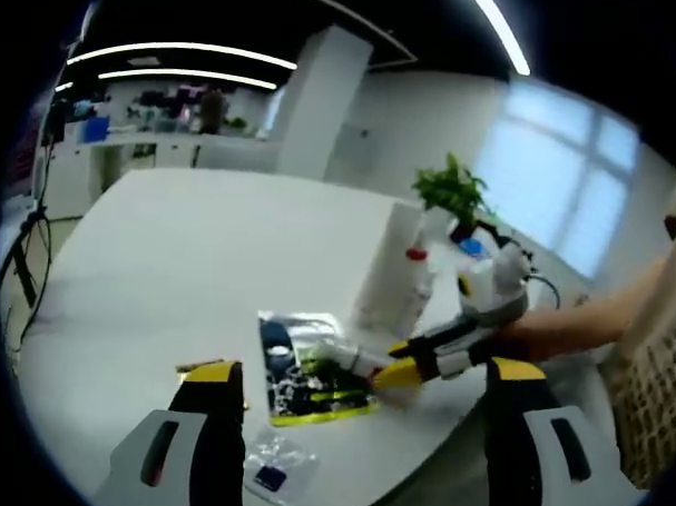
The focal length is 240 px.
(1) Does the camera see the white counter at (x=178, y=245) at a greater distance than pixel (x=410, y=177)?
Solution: no
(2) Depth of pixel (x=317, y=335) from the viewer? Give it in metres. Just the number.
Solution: 0.294
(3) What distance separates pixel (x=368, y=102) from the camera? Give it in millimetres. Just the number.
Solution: 2995
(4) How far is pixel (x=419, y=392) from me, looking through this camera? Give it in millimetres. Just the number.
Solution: 249
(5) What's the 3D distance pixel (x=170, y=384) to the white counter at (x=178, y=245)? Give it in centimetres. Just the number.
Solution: 28.1
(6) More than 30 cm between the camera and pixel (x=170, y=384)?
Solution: no
